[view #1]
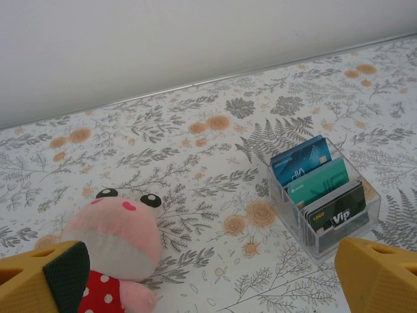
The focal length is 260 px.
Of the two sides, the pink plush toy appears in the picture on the left.
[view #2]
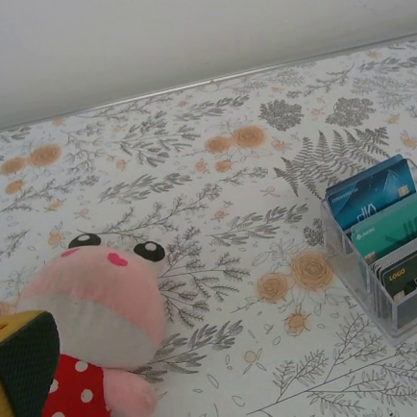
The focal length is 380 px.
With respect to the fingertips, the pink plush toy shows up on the left side of the frame.
